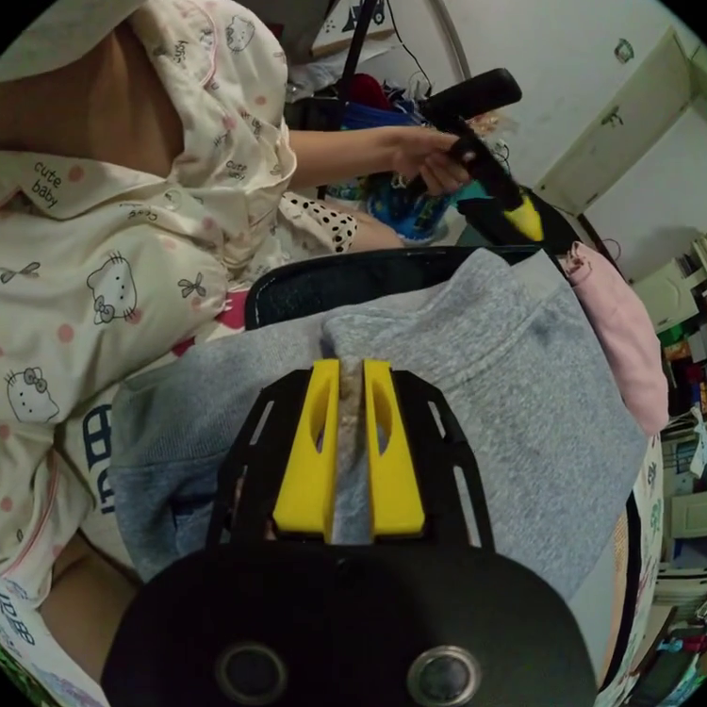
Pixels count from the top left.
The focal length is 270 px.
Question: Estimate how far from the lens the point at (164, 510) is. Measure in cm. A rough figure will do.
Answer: 17 cm

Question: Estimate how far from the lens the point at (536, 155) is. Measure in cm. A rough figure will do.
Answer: 164 cm

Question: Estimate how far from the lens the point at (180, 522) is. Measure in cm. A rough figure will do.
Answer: 17 cm

